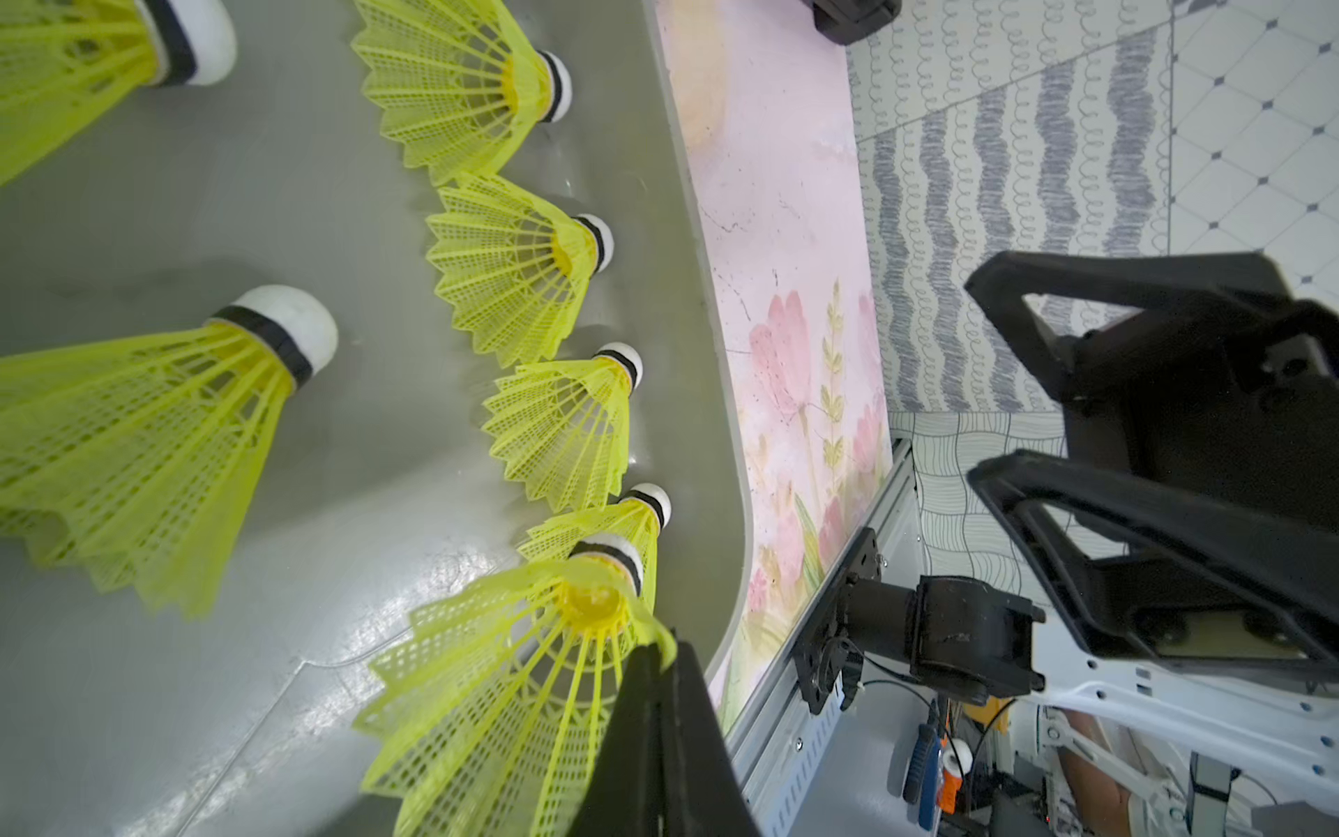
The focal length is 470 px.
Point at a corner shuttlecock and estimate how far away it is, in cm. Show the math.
Position in the image: (462, 85)
Endpoints: (363, 92), (571, 92)
Apparent span = 571 - 363 = 208 px
Actual span ~ 7.9 cm
Distance from the camera = focal length * actual span / apparent span = 470 * 7.9 / 208 = 17.9 cm
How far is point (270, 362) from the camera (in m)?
0.125
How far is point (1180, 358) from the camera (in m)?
0.160
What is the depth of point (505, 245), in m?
0.197
